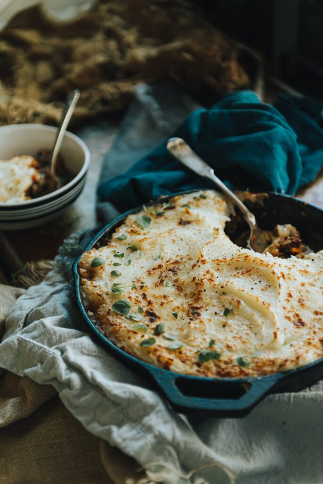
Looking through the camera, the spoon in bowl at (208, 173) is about 871 mm away.
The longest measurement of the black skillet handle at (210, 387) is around 90 mm.
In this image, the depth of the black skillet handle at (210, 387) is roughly 666 mm.
